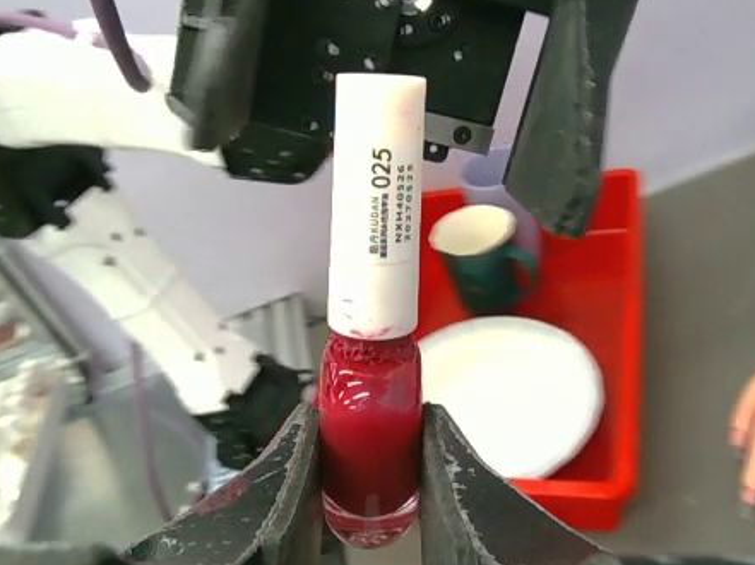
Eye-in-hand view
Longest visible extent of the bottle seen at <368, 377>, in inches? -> 3.5 inches.
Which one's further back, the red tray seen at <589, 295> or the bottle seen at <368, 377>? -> The red tray.
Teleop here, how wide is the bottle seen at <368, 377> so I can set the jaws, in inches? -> 0.6 inches.
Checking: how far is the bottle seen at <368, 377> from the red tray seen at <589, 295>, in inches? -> 26.0 inches.
